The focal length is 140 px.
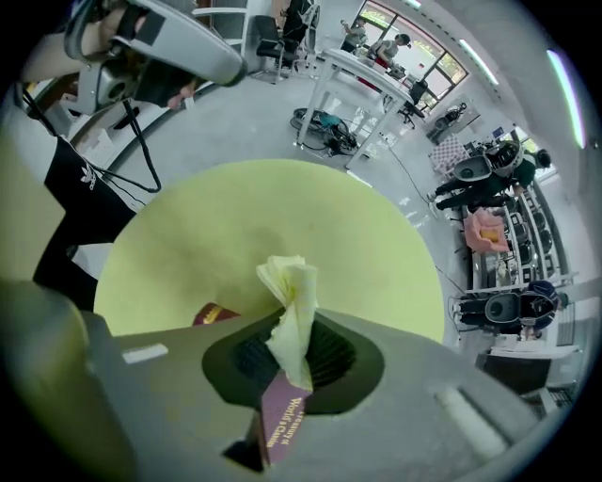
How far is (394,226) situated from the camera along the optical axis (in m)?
0.207

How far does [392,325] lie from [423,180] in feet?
8.113

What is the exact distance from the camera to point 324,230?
0.176m

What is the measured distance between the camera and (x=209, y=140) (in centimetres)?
104.4

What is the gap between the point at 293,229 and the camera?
16.8cm

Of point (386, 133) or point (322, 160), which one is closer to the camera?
point (322, 160)

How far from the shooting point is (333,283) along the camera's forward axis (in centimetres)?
16.2

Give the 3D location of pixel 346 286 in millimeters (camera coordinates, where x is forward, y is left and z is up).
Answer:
(165, -59, -60)

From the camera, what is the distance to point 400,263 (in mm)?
193

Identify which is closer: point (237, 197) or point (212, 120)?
point (237, 197)

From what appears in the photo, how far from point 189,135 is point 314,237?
171.6cm

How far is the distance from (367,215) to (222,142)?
1.447m

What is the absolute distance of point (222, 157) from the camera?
1026 mm

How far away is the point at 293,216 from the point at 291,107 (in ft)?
6.344

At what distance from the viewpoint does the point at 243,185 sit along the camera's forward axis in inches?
6.53

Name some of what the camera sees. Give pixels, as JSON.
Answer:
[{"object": "cloth", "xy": [290, 306]}, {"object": "book", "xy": [279, 418]}]

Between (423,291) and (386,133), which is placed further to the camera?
(386,133)

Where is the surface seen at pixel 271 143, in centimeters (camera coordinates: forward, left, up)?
(113.8, 25.2, 85.9)
